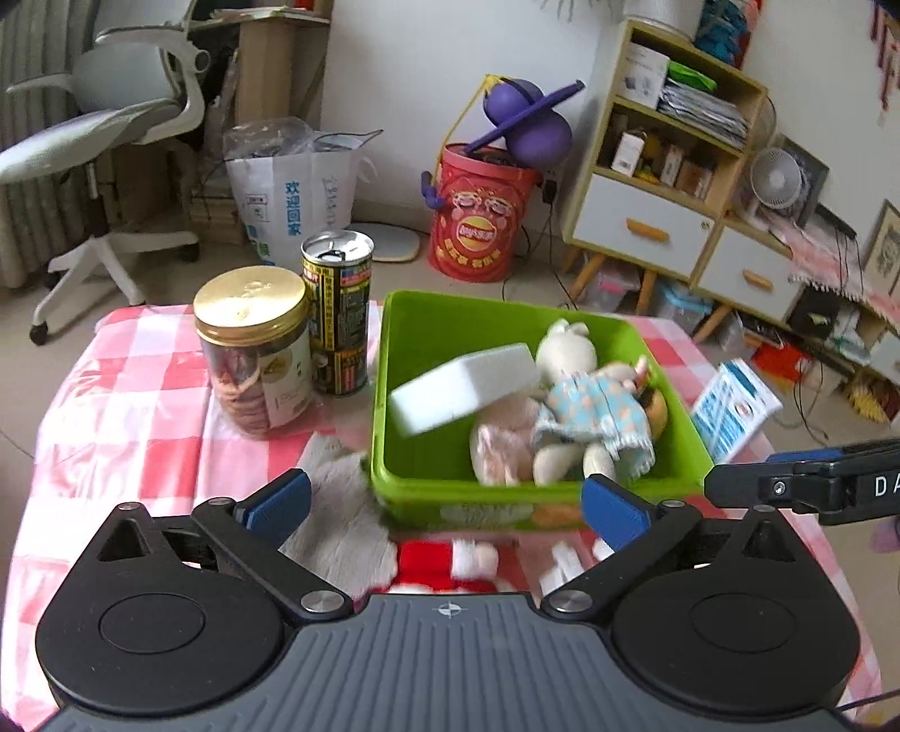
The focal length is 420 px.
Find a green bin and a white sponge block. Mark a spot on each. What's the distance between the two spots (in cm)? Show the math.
Green bin: pixel (417, 327), depth ≈ 38.8 cm
White sponge block: pixel (464, 386), depth ≈ 24.3 cm
Gap in the image plane ≈ 6.5 cm
Depth gap = 38.8 − 24.3 = 14.5 cm
Straight-line distance = √(gap in the image plane² + depth gap²) = √(6.5² + 14.5²) = 15.9 cm
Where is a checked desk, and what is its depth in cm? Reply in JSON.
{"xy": [135, 389], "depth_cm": 31.1}
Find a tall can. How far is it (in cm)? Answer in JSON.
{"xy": [338, 313], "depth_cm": 29.8}
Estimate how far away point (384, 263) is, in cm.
116.7
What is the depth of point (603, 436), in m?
0.256
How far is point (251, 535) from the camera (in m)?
0.078
